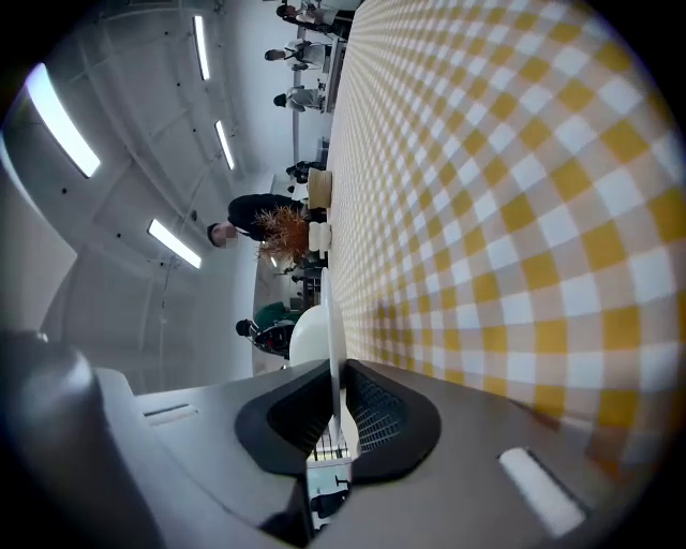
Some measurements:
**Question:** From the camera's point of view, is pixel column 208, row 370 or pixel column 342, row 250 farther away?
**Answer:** Pixel column 208, row 370

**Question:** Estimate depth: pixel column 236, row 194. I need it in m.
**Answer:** Approximately 3.85 meters

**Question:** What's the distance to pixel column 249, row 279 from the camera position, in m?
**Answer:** Approximately 3.29 meters

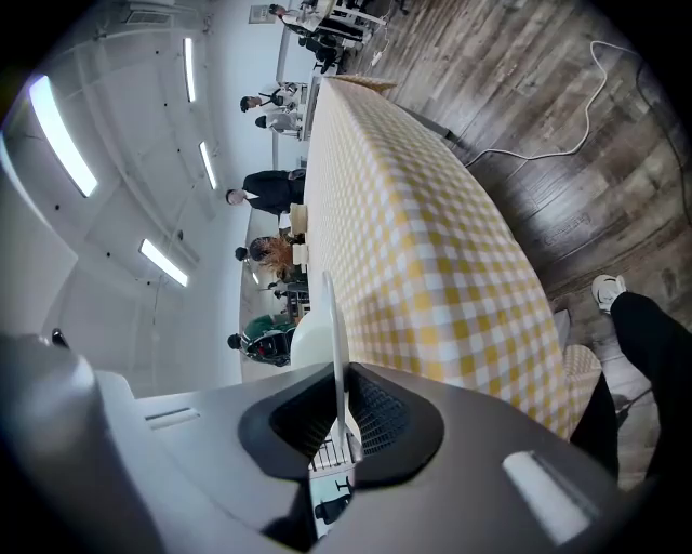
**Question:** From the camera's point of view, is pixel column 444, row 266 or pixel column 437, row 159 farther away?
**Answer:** Pixel column 437, row 159

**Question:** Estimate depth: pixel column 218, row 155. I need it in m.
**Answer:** Approximately 3.07 meters

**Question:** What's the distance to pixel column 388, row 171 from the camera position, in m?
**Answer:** Approximately 0.12 meters

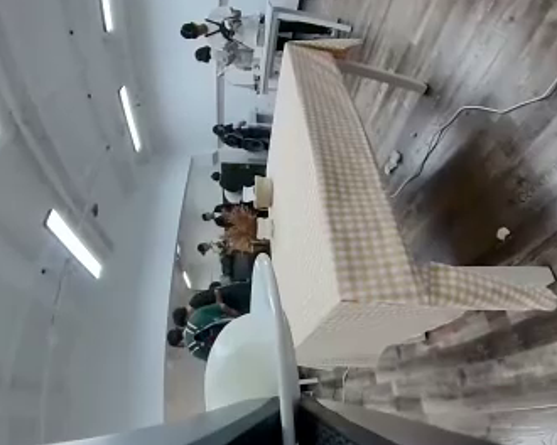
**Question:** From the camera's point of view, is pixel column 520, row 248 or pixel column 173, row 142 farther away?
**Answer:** Pixel column 173, row 142

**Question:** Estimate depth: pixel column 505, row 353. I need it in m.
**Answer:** Approximately 0.60 meters

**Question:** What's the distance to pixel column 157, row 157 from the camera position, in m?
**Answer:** Approximately 5.72 meters

